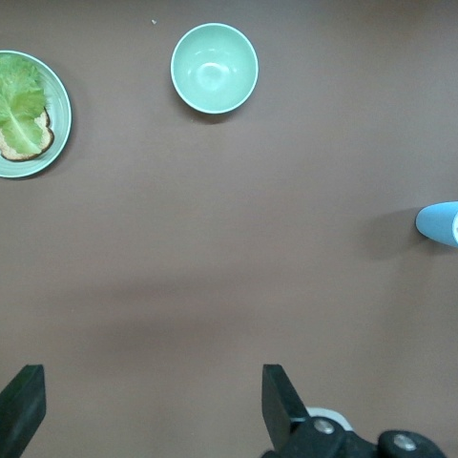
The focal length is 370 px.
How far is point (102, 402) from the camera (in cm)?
67.5
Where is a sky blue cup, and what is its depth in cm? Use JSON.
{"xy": [436, 218], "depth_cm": 60.3}
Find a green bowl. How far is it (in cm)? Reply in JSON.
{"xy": [214, 62], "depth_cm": 60.1}
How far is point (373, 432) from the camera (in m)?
0.699
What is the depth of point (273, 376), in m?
0.136
